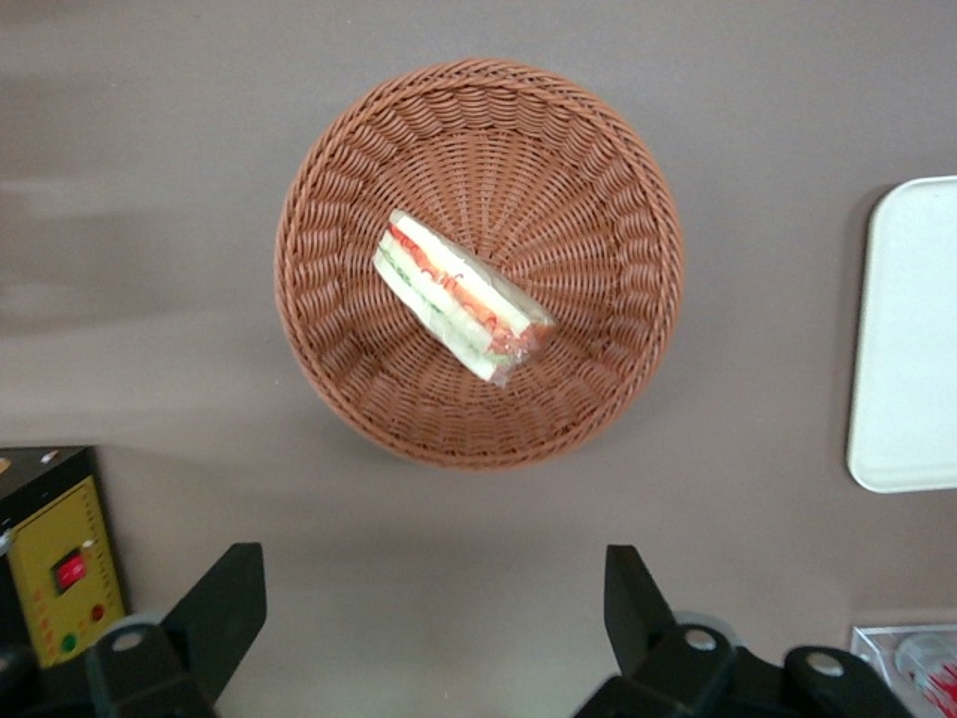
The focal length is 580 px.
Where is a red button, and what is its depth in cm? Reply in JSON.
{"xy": [68, 576], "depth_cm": 46.4}
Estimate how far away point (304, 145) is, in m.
0.443
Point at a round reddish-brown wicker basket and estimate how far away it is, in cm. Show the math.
Pixel: (323, 211)
Edges: (478, 60), (478, 468)
Span in pixels = 468 - 60 = 408 px
Physical span ~ 29.0 cm
Depth = focal length * physical span / span in pixels = 580 * 29.0 / 408 = 41.2 cm
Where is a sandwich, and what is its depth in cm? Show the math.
Pixel: (456, 296)
Edges: (429, 329), (480, 261)
Span in pixels = sqrt((480 - 429)**2 + (329 - 261)**2) = 85 px
Physical span ~ 5.6 cm
Depth = focal length * physical span / span in pixels = 580 * 5.6 / 85 = 38.2 cm
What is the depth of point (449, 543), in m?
0.535
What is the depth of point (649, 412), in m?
0.500
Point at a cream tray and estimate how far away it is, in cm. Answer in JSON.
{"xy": [912, 361], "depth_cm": 48.6}
